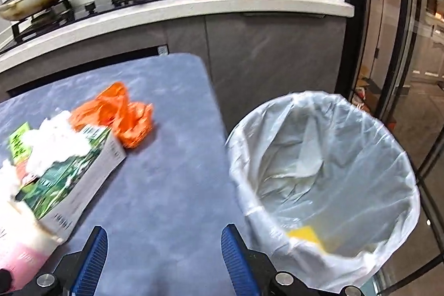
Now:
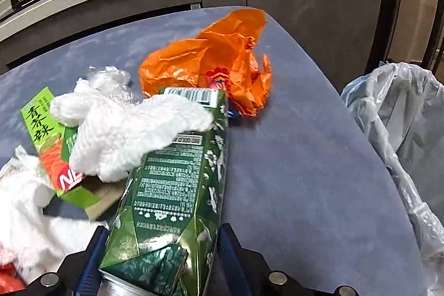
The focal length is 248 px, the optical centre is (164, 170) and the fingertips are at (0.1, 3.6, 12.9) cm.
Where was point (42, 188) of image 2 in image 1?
[13, 185]
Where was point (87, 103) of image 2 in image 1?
[42, 137]
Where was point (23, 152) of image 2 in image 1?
[7, 164]
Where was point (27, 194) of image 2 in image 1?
[5, 188]
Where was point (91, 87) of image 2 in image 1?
[51, 125]
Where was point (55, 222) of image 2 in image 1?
[18, 204]
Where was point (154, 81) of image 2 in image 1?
[76, 126]
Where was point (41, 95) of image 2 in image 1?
[22, 128]
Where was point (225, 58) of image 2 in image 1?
[115, 111]
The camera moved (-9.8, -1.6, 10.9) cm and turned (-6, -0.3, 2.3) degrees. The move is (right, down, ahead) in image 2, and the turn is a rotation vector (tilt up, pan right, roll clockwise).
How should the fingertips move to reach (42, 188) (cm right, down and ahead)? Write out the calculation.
In image 1: (13, 185)
Lens distortion: too large to triangulate
Estimated depth: about 15.4 cm
Right of the camera: about -8.3 cm
Down from the camera: about 1.2 cm
From the fingertips = (right, down, depth) - fingertips = (-8.3, 1.2, 15.4) - (0.1, 3.6, 12.9) = (-8.4, -2.4, 2.5) cm
Is that point where the fingertips would close? no
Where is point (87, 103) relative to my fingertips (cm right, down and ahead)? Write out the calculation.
In image 1: (42, 137)
Lens distortion: too large to triangulate
Estimated depth: about 13.5 cm
Right of the camera: about -4.4 cm
Down from the camera: about -3.9 cm
From the fingertips = (right, down, depth) - fingertips = (-4.4, -3.9, 13.5) - (0.1, 3.6, 12.9) = (-4.5, -7.5, 0.6) cm
Is that point where the fingertips would close? no
